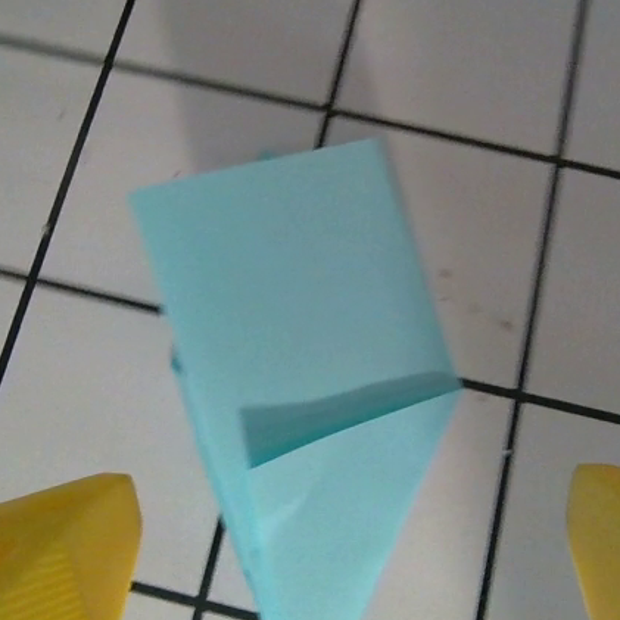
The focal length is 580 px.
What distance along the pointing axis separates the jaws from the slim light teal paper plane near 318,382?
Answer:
Roughly 10.6 centimeters
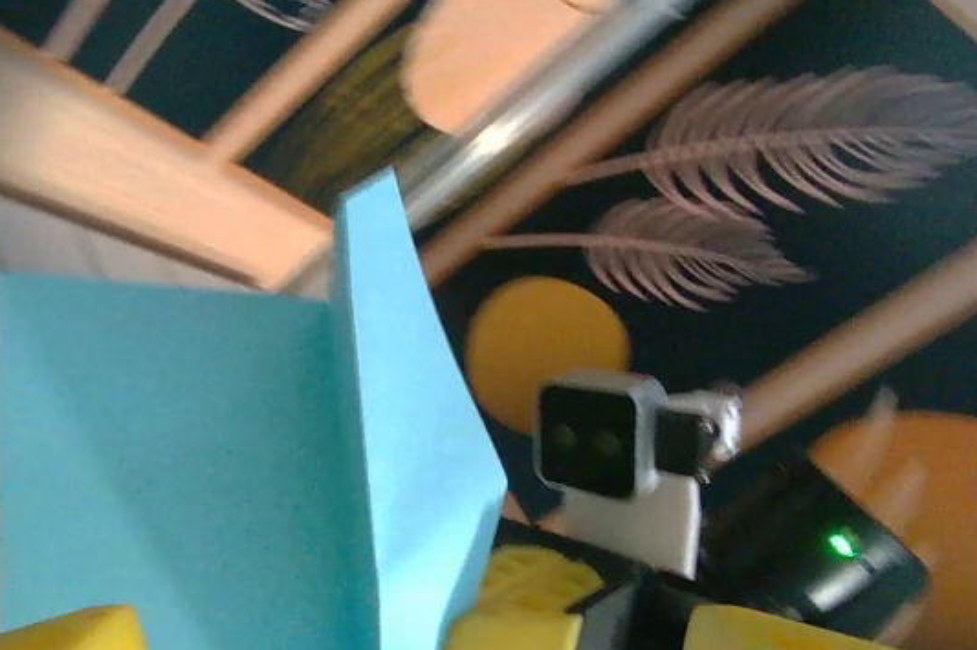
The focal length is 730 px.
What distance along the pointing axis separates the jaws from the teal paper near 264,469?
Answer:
Roughly 9.5 centimeters
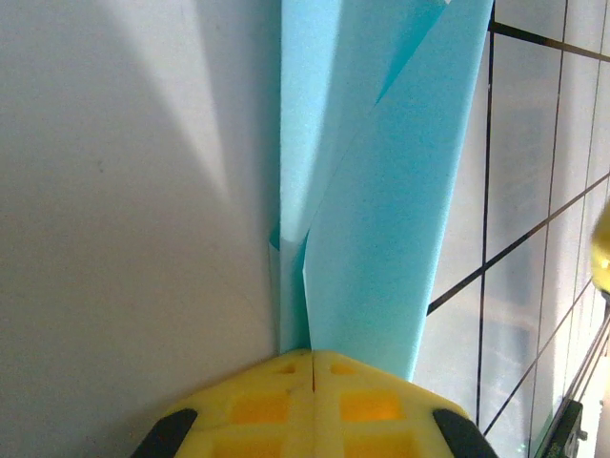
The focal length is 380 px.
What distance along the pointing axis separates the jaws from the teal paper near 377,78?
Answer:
Roughly 2.8 centimeters
